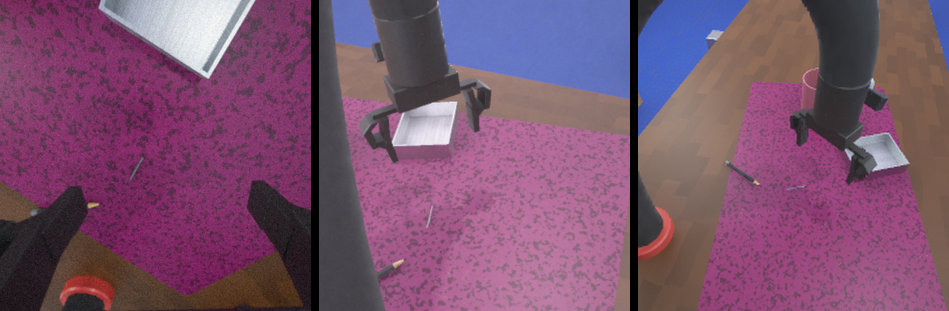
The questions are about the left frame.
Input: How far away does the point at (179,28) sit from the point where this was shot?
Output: Roughly 15.1 cm.
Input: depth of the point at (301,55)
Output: It's about 15.4 cm away.
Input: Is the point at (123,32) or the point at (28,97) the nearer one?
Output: It's the point at (123,32).
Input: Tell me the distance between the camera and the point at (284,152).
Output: It's roughly 19.1 cm from the lens.
